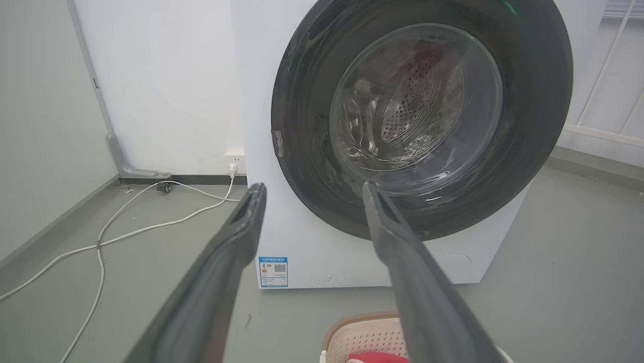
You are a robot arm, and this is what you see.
What depth does the camera see the spot at pixel (x=183, y=47) at?
(a) 138.6 cm
(b) 90.9 cm
(b)
Estimate the real-world distance between the spot at pixel (x=183, y=47) and the spot at pixel (x=362, y=119).
(a) 49.3 cm
(b) 82.7 cm
(c) 138.9 cm
(b)
I want to know how far the spot at pixel (x=507, y=41) is from the camera.
(a) 35.8 cm
(b) 21.5 cm
(c) 59.6 cm
(d) 99.2 cm
(a)
Which is closer: the spot at pixel (x=362, y=119), the spot at pixel (x=379, y=38)?
(a) the spot at pixel (x=379, y=38)
(b) the spot at pixel (x=362, y=119)
(a)
Determine the distance from the spot at pixel (x=507, y=41) to the spot at pixel (x=97, y=281).
(a) 212.5 cm
(b) 59.2 cm
(c) 112.2 cm
(c)
Depth to the spot at pixel (x=267, y=313), please.
(a) 102.6 cm
(b) 62.8 cm
(b)
